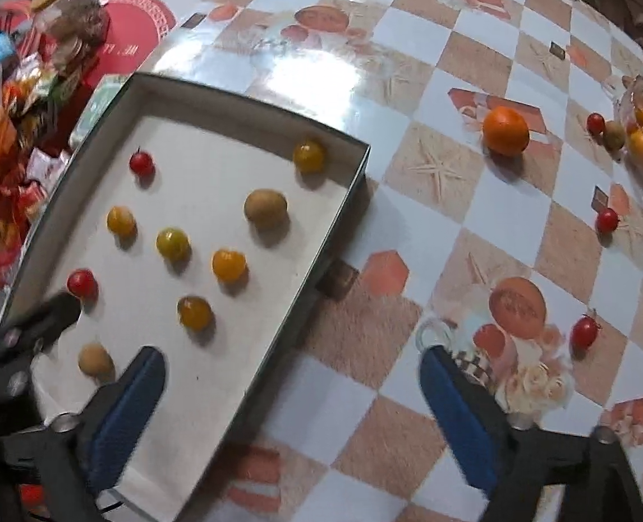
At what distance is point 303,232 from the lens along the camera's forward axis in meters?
0.23

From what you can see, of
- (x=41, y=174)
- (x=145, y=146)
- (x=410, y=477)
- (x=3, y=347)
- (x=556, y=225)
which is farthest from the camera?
(x=41, y=174)

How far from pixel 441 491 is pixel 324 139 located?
26.3cm

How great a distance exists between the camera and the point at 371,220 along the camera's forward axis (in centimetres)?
23.4

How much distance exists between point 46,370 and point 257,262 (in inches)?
8.28

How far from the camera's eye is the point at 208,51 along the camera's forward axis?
0.27 metres

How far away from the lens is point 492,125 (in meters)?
0.22

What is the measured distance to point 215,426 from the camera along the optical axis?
0.676ft

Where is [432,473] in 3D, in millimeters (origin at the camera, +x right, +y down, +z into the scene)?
(81, 149, 201)

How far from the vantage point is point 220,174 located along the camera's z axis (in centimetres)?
24.0

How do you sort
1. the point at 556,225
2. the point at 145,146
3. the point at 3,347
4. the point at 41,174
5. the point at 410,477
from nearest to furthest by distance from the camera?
the point at 3,347
the point at 410,477
the point at 556,225
the point at 145,146
the point at 41,174

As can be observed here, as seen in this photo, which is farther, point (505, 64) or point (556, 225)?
point (505, 64)

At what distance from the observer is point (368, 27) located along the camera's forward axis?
26.5 cm

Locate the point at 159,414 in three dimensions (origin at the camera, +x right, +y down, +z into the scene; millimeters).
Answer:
(-112, 110, 207)

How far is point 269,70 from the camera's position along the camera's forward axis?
26.0cm

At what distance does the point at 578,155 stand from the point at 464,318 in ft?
0.62

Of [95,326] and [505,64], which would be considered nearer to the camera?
[95,326]

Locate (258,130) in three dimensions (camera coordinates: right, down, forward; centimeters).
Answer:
(-4.6, -9.9, 24.6)

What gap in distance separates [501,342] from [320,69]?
25.5 centimetres

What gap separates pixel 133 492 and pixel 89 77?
0.72 m

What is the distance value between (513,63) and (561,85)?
0.06 metres

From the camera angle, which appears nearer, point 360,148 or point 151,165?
point 360,148

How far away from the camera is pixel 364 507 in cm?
19.8
